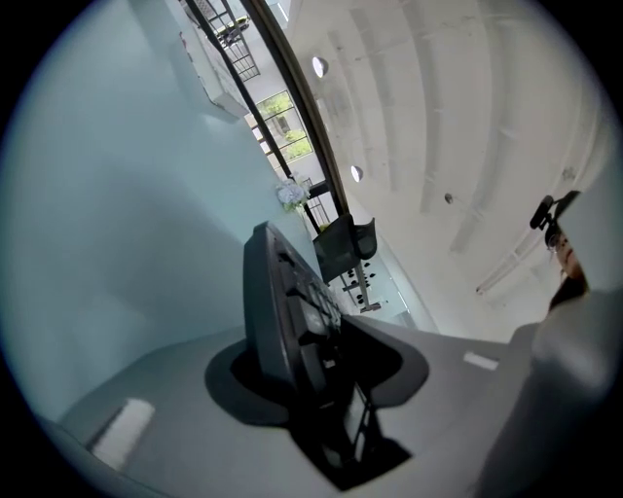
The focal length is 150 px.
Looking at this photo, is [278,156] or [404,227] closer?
[278,156]

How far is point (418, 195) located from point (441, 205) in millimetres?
754

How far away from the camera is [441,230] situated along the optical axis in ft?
9.72

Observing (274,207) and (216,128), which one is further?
(274,207)

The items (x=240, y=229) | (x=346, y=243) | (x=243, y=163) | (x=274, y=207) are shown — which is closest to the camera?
(x=240, y=229)

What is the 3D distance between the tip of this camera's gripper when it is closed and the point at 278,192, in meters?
0.39

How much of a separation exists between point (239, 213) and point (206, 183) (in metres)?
0.06

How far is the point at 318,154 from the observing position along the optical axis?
0.61 meters

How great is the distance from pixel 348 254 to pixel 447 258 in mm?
3634

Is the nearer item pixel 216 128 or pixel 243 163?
pixel 216 128

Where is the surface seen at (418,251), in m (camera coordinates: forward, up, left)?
(3.371, -0.113, -2.733)

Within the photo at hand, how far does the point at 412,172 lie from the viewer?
3057 mm

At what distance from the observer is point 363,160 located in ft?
14.93

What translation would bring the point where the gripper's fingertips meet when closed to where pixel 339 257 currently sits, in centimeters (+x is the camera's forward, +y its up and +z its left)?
(86.1, -1.5, -16.2)

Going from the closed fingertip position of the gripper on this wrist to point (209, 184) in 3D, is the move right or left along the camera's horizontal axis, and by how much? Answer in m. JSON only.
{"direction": "left", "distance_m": 0.124}

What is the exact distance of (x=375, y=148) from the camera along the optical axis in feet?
12.18

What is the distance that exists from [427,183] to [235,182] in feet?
13.25

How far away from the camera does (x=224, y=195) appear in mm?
159

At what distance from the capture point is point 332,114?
13.332ft

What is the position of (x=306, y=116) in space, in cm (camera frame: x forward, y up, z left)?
(47.4, 53.1, 3.1)

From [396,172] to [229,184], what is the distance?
4.68 meters

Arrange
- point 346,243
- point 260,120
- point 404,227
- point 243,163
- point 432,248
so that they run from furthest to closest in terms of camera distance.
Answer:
1. point 404,227
2. point 432,248
3. point 346,243
4. point 260,120
5. point 243,163

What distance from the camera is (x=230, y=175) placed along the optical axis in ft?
0.61

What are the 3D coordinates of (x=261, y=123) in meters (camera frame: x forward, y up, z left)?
(0.476, 0.512, 0.216)

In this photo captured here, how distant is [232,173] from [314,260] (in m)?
0.46

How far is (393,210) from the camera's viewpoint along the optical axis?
4.19 m
